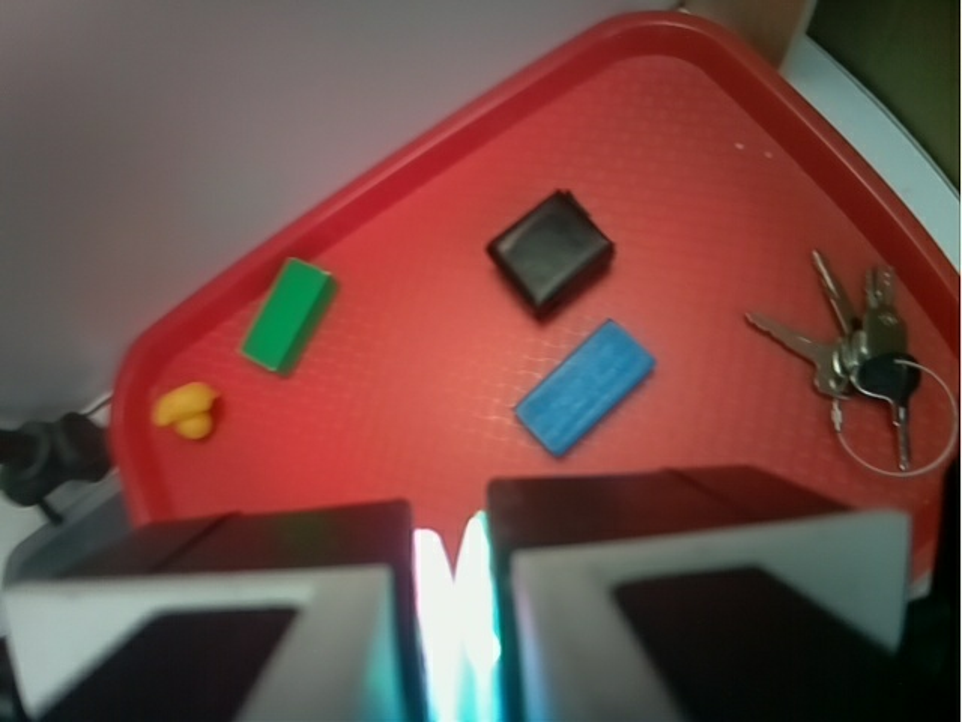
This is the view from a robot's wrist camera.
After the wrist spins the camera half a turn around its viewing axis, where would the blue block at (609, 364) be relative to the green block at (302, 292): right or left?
left

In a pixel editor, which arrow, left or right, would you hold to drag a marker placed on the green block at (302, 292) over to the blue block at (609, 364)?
right

